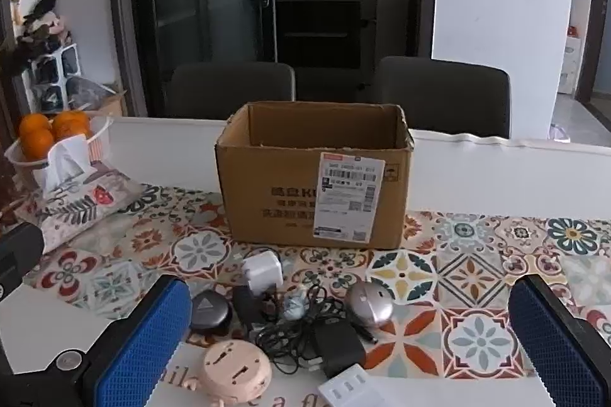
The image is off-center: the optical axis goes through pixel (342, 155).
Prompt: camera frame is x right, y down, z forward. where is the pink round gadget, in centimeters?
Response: (-10.4, 18.9, 31.4)

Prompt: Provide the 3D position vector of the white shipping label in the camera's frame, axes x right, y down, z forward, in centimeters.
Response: (0.0, 2.7, 46.5)

